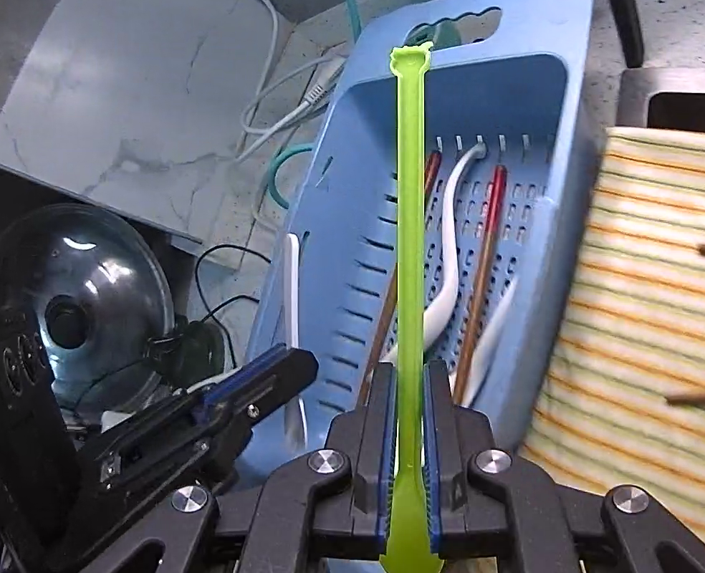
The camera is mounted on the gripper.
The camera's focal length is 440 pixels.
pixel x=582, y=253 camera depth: 18 cm
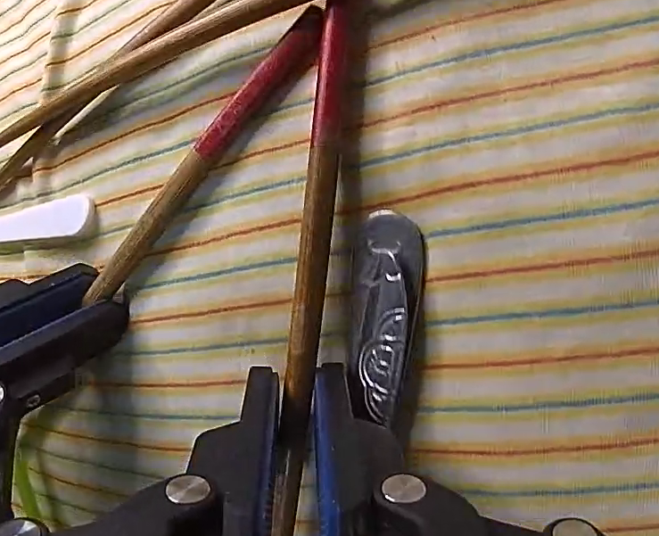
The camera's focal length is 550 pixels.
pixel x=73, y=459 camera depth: 16 cm
